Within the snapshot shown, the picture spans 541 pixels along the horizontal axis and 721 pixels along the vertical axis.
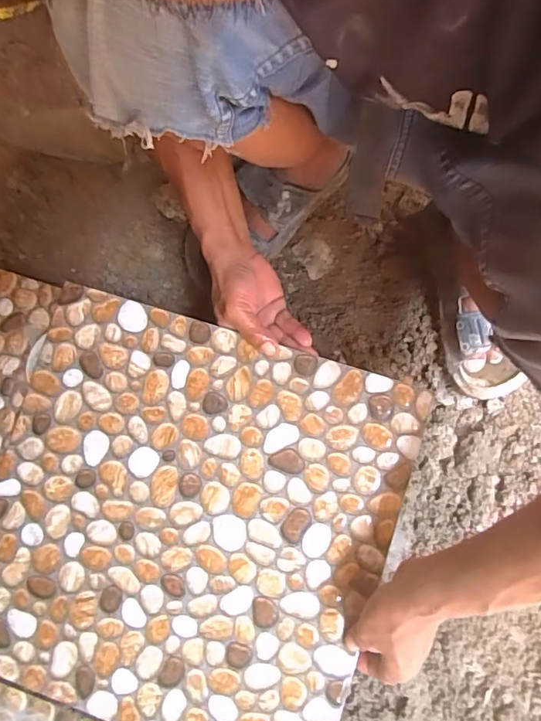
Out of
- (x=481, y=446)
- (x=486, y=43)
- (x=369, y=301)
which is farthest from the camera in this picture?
(x=369, y=301)

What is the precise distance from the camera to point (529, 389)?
0.561 m

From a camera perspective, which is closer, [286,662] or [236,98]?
[236,98]

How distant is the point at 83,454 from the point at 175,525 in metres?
0.119

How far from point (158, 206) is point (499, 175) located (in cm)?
45.0

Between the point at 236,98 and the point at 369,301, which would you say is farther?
the point at 369,301

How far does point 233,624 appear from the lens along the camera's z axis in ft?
1.487

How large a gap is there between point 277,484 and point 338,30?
36.3cm

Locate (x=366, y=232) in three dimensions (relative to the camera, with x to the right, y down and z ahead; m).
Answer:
(0.128, -0.170, 0.635)

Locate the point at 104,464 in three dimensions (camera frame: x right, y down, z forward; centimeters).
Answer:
(-16.9, 10.6, 48.5)

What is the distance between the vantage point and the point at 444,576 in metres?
0.356

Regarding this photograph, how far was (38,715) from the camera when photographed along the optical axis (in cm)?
46.1

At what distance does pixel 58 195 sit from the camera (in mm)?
643

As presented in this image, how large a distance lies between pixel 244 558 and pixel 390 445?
0.591ft

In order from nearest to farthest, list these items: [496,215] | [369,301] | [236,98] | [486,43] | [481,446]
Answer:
[486,43], [236,98], [496,215], [481,446], [369,301]

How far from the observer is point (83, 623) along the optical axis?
1.539ft

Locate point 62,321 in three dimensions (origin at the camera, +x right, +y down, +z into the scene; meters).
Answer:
(-0.220, -0.041, 0.509)

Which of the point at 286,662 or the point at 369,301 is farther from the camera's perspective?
the point at 369,301

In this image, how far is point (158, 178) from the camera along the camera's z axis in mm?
635

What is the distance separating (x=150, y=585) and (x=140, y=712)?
0.119m

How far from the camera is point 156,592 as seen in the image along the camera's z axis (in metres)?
0.465

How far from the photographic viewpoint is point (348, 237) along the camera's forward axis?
630 millimetres

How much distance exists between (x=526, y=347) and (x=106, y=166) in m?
0.587
